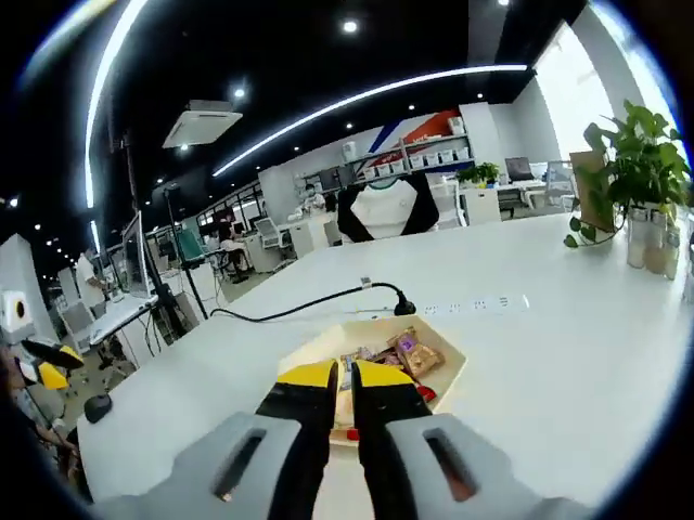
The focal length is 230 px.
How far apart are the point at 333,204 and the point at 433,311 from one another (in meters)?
5.04

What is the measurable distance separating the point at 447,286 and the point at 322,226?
333.1 centimetres

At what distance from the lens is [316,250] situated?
42.63 inches

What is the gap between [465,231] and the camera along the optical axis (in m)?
0.74

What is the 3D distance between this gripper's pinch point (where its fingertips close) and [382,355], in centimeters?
14.7

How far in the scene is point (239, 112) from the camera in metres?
2.70

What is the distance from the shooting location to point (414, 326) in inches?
11.13

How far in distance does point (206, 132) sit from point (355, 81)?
7.722 feet

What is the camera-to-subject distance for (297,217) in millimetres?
3917

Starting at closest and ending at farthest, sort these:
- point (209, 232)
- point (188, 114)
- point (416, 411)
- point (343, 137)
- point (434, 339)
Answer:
point (416, 411) < point (434, 339) < point (188, 114) < point (209, 232) < point (343, 137)

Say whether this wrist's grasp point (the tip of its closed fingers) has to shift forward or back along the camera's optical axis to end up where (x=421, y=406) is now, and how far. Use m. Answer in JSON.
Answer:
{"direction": "back", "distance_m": 0.064}

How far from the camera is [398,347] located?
257 mm

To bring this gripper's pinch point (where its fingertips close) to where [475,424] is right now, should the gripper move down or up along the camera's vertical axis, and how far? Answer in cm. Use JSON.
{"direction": "down", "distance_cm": 9.2}

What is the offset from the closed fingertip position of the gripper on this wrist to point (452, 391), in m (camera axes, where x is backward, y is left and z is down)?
(-0.057, -0.100, 0.081)

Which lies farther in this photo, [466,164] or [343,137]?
[343,137]

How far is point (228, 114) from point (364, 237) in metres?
2.64

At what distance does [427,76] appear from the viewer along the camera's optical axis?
7.582 ft

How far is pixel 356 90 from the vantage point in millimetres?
3066

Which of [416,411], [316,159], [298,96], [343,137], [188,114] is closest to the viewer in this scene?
[416,411]

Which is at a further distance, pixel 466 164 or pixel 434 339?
pixel 466 164

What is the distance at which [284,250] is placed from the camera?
13.257ft

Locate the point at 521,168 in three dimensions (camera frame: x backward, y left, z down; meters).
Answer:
(-2.015, -2.177, -1.108)

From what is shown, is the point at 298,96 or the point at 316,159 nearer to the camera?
the point at 298,96

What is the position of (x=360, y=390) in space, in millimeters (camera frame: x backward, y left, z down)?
(-79, -7, 52)

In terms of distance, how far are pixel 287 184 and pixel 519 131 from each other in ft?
18.66

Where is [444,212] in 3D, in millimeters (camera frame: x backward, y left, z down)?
(-2063, -984, -448)

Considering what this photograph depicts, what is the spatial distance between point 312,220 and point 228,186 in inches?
127.27
